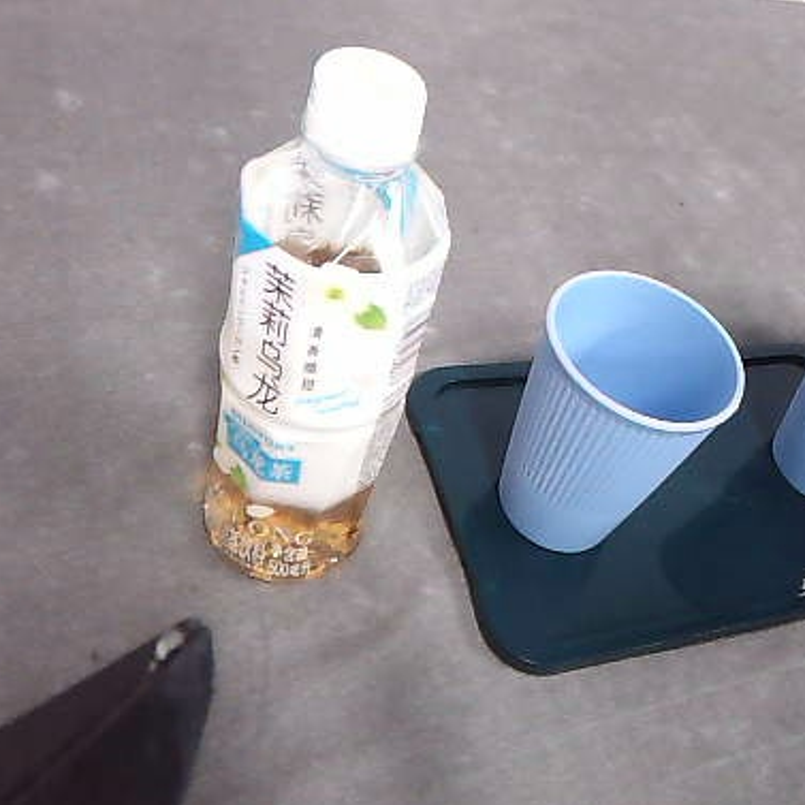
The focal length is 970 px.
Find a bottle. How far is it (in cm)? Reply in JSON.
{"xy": [344, 235], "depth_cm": 26.6}
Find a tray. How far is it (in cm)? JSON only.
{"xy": [729, 551], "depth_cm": 46.0}
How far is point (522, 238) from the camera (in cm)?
57.3
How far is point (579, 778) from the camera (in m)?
0.37
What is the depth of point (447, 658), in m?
0.39
